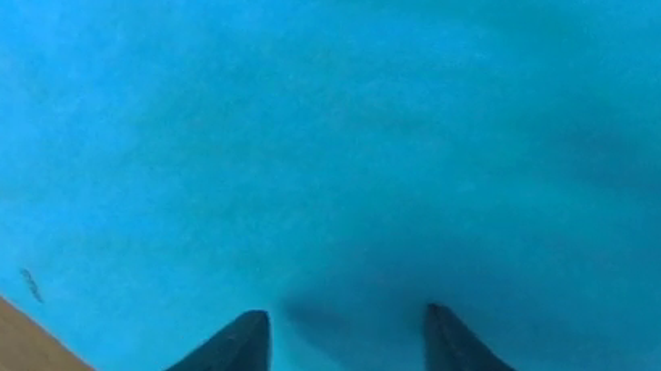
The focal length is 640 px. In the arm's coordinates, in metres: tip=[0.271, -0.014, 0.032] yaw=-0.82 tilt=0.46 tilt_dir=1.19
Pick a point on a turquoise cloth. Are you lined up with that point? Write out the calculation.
Turquoise cloth: at (555, 94)
Going straight down, the gripper lands at: (353, 303)
Gap right in the picture ≈ 0.042 m
Gap up in the picture ≈ 0.054 m
Picture right, in the arm's axes = (cos(yaw), sin(yaw)) = (cos(-0.82), sin(-0.82)) = (0.682, -0.731)
Picture up, in the arm's axes = (-sin(yaw), cos(yaw)) = (0.731, 0.682)
Move = gap right × picture right + gap up × picture up = 0.042 × (0.682, -0.731) + 0.054 × (0.731, 0.682) = (0.068, 0.006) m
Target = tip + move = (0.271, -0.014) + (0.068, 0.006) = (0.339, -0.008) m
Distance to move = √(0.068² + 0.006²) = 0.068 m
Lined up (within 0.02 m)? 0.068 ≥ 0.02, so no
